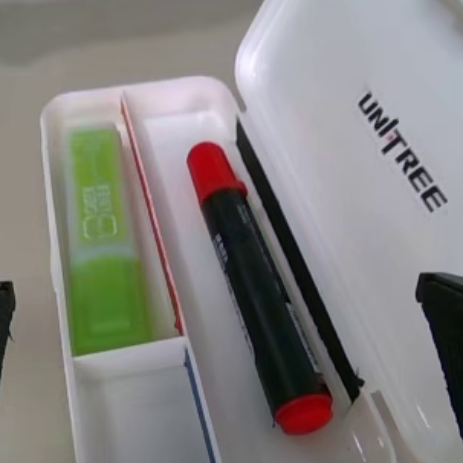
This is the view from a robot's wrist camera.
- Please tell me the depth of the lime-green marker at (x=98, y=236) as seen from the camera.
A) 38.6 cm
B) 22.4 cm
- B
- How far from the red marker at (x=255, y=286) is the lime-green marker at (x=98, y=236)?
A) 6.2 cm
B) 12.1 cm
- A
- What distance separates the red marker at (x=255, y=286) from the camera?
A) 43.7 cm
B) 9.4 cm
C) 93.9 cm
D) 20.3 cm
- D
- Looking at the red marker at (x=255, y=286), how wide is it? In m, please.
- 0.017 m
